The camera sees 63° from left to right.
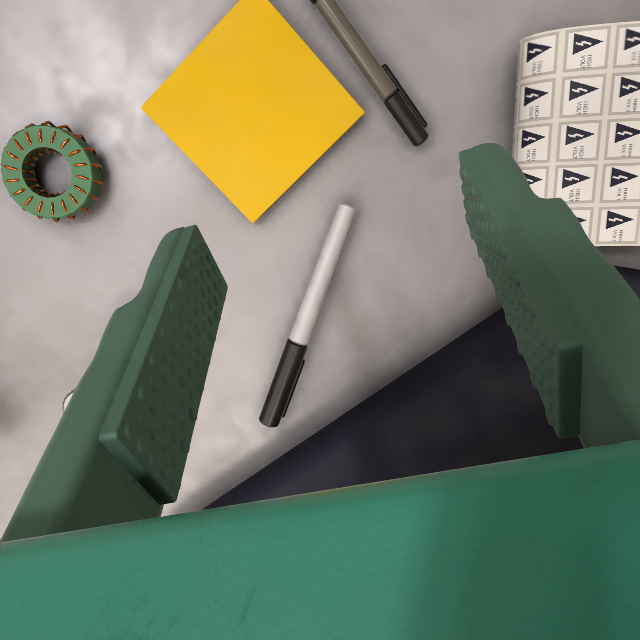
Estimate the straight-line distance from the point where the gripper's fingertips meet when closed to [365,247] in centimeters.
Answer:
16.2

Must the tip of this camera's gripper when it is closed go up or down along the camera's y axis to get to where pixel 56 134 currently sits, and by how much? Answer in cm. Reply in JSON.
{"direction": "up", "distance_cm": 6.7}

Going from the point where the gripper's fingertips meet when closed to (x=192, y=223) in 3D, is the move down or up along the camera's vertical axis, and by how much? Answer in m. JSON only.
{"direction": "up", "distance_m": 0.026}

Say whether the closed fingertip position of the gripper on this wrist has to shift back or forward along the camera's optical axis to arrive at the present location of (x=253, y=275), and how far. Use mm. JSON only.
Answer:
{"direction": "forward", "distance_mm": 162}

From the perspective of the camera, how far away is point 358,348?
0.32m

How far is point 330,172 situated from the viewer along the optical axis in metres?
0.29

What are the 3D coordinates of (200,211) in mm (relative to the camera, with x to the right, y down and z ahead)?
(-68, -62, 295)

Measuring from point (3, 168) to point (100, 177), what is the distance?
4.7 centimetres

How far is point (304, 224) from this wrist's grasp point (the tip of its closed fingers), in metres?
0.16

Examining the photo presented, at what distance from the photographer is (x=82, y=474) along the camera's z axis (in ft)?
0.26

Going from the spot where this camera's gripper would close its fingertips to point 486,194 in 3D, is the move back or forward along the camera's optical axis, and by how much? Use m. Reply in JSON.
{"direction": "back", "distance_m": 0.037}

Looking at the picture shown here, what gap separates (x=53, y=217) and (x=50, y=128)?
0.149 ft

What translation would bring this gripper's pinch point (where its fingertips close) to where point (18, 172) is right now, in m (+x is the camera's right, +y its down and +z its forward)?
(-0.162, -0.048, 0.129)

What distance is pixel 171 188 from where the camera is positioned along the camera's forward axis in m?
0.29

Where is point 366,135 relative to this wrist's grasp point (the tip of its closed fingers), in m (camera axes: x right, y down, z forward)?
(0.023, -0.074, 0.145)

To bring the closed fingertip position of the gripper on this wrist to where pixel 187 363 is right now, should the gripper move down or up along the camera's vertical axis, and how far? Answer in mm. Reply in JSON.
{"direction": "down", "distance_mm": 39}

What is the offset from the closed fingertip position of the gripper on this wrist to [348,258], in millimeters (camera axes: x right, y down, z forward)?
(13, -7, 161)

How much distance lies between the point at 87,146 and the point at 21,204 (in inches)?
1.84

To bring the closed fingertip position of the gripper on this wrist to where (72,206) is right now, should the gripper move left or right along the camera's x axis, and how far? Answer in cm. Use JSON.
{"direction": "left", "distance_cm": 13.6}

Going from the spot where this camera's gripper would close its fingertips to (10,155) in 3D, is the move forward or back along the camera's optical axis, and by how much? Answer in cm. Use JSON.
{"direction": "forward", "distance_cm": 12.6}
